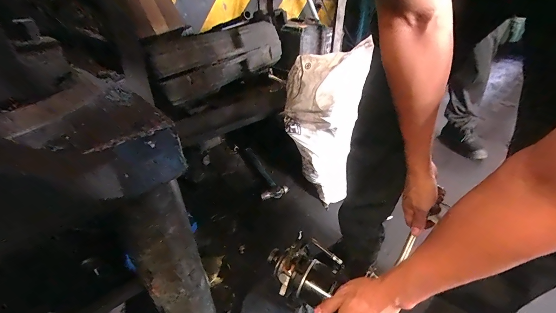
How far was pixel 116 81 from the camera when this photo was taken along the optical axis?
1.164 ft

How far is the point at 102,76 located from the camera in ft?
1.136

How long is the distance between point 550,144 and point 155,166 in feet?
1.242

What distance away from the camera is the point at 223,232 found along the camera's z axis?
96.0 cm

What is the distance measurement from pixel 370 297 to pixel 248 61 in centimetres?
86.6

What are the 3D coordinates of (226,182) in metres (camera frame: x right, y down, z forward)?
(-0.233, 0.117, 1.199)

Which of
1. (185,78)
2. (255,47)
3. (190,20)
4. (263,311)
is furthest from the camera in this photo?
(190,20)

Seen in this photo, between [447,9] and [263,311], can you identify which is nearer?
[447,9]

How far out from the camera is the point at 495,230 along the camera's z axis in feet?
0.916

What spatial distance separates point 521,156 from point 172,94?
2.581ft

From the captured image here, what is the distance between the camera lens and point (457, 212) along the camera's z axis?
333 mm

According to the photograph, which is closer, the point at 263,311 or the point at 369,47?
the point at 263,311

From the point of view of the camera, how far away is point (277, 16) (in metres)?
1.099

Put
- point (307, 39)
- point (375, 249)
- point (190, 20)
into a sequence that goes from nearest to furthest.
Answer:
point (375, 249), point (307, 39), point (190, 20)

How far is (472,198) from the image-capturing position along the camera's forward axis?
0.314m

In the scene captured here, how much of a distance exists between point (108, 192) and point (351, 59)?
75.9 centimetres

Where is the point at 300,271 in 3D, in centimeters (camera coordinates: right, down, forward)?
(4.4, 22.4, 51.7)

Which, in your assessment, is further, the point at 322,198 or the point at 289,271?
the point at 322,198

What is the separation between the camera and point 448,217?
0.349 metres

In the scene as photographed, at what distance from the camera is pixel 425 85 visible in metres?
0.395

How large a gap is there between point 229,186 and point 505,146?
1.496 metres

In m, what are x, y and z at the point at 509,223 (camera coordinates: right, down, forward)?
(0.233, 0.068, 0.267)

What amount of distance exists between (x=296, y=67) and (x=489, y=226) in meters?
0.772
